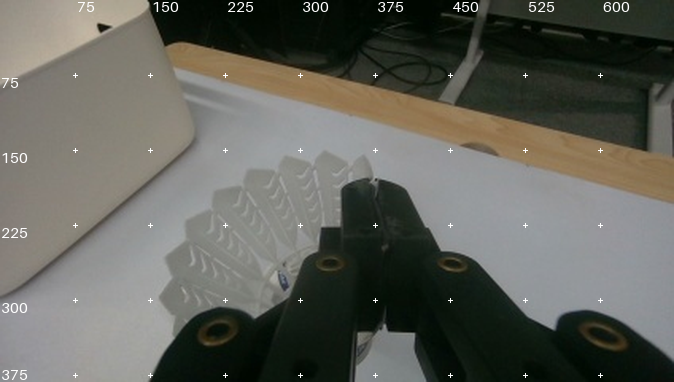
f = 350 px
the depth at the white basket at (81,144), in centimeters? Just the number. 27.4
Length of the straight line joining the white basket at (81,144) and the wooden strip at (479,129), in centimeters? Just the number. 40.7
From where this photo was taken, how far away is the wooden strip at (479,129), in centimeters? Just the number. 42.1
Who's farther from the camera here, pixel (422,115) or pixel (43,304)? pixel (422,115)
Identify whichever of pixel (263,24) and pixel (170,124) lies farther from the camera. pixel (263,24)
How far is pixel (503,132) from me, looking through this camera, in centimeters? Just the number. 41.5
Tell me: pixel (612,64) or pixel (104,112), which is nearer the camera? pixel (104,112)
